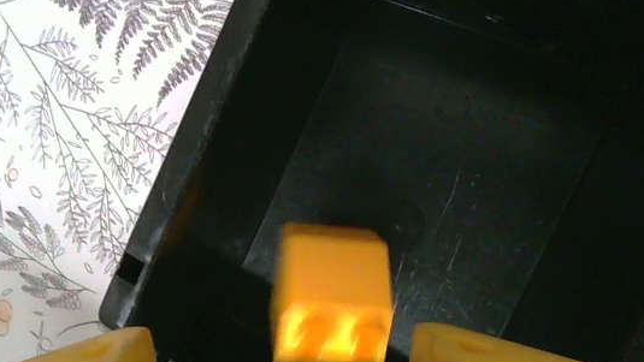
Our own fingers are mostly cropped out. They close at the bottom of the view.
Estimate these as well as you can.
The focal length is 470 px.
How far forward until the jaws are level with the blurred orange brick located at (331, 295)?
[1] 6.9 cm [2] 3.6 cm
2
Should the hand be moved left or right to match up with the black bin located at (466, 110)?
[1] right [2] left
1
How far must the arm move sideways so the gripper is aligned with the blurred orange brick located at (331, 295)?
right by 1.5 cm
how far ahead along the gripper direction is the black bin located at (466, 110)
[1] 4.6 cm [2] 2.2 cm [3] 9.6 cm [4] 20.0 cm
3
